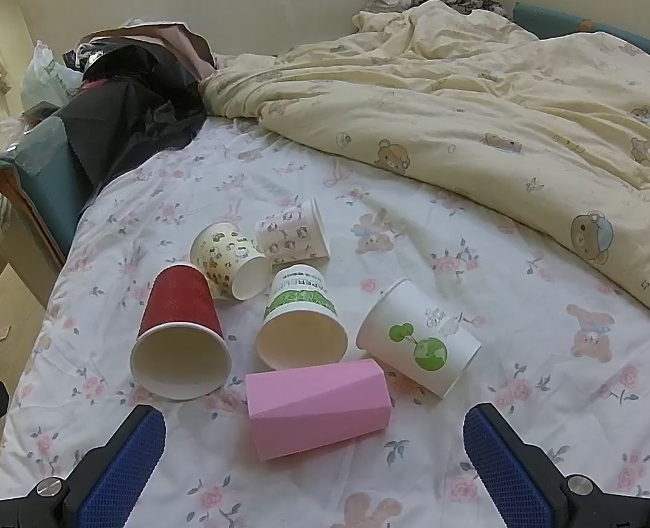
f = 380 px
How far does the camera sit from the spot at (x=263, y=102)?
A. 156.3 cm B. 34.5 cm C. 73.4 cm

C

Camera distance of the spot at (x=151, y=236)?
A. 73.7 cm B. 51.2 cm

B

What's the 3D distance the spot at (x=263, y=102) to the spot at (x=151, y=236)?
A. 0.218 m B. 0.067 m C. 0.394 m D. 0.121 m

C

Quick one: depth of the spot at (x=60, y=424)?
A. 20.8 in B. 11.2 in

B

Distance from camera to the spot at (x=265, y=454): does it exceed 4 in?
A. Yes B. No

A

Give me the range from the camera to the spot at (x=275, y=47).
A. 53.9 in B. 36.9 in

A

